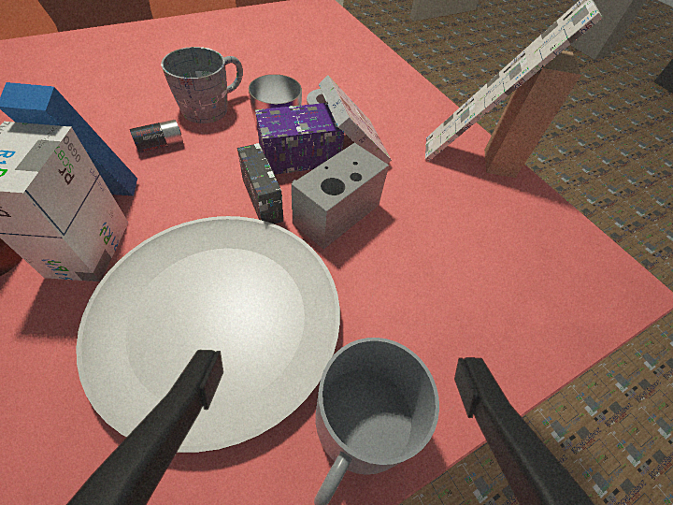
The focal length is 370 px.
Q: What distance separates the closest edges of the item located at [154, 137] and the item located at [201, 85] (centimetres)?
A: about 2.9 centimeters
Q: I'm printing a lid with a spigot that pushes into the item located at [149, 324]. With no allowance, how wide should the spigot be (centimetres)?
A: about 24.1 centimeters
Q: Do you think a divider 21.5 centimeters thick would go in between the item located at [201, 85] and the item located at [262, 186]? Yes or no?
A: no
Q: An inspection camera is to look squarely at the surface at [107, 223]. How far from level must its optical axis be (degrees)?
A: about 0 degrees
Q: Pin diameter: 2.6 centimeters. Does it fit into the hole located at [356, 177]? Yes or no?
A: no
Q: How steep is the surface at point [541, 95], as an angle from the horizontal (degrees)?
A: about 90 degrees
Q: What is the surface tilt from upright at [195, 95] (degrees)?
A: about 5 degrees
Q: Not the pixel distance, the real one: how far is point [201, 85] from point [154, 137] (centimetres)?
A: about 9.6 centimeters
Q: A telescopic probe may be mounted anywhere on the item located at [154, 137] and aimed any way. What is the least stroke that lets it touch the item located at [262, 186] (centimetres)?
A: about 11.1 centimeters
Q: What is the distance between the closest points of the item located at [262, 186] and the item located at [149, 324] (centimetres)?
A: about 0.4 centimeters
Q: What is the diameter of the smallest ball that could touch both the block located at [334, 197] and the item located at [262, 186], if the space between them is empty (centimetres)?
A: about 1.1 centimeters
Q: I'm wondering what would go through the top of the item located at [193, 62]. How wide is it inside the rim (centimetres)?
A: about 8.2 centimeters
